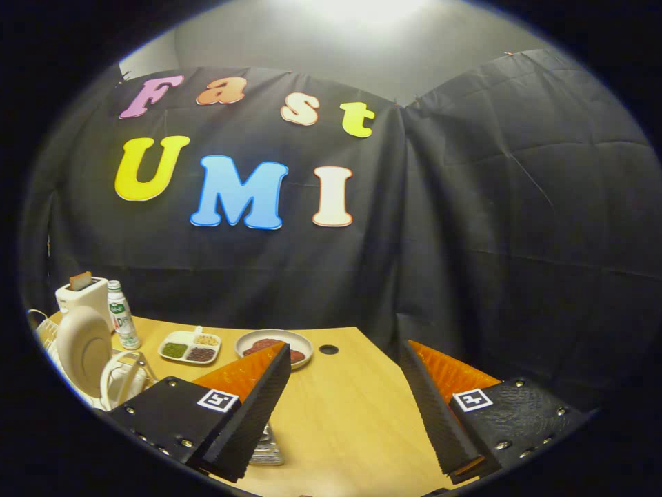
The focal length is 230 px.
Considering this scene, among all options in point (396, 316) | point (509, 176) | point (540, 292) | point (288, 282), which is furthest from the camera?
point (396, 316)

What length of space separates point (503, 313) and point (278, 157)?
1.039m

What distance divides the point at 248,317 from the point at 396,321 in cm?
63.0

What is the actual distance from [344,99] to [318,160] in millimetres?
493

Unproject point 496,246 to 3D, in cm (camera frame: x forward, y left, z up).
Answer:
(59.4, -53.7, 1.3)

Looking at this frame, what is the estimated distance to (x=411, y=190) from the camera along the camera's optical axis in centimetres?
96.7

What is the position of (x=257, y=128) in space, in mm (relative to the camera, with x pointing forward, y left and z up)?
(776, 314, 566)

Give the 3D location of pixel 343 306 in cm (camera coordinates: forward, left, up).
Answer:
(88.8, -4.6, -27.1)

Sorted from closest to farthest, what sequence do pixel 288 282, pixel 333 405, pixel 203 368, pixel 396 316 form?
pixel 333 405 → pixel 203 368 → pixel 288 282 → pixel 396 316

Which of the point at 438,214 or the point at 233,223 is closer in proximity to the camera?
the point at 233,223

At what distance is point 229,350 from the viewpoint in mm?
481

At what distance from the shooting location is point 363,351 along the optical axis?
54.4cm

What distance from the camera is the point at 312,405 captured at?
0.990ft

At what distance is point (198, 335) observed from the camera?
1.606ft

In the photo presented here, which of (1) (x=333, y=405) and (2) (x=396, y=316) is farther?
(2) (x=396, y=316)

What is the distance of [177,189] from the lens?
0.654 metres

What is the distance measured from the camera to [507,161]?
1.743 feet

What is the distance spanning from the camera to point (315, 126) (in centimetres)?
88.2

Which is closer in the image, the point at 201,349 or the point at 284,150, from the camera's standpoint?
the point at 201,349

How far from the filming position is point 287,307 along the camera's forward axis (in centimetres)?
81.8

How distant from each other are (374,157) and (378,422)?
1084 millimetres

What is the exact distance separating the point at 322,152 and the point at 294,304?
0.722m

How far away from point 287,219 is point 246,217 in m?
0.153
